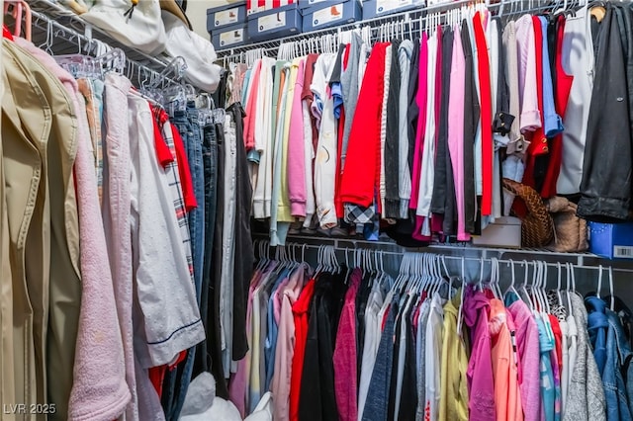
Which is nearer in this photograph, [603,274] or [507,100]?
[507,100]

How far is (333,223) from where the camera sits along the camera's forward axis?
124 centimetres

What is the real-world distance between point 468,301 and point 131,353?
3.45 ft

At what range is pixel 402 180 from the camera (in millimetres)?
1133

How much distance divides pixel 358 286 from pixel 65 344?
1033 mm

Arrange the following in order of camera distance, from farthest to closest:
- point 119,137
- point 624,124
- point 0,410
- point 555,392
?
point 555,392
point 624,124
point 119,137
point 0,410

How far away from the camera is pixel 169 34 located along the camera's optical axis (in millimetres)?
1168

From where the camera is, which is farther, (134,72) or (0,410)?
(134,72)

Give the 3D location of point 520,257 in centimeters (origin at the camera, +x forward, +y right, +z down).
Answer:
(145, 87, 20)

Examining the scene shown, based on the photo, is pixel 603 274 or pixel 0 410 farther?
pixel 603 274

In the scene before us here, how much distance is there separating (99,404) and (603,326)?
1322 mm

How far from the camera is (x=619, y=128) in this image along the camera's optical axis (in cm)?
86

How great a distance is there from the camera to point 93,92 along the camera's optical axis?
72 cm

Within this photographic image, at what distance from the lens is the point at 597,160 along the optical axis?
2.87 ft

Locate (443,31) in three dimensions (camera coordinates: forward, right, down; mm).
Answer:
(1174, 437, -617)

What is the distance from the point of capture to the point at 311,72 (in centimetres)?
134

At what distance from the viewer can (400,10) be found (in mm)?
1357

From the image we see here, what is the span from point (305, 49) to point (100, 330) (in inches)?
56.8

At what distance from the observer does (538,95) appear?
102 cm

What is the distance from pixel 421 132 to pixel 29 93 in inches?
39.4

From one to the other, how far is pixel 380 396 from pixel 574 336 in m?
0.64

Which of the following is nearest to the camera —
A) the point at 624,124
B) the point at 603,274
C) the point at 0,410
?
the point at 0,410

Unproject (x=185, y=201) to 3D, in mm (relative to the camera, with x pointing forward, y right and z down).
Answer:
(876, -336, -24)
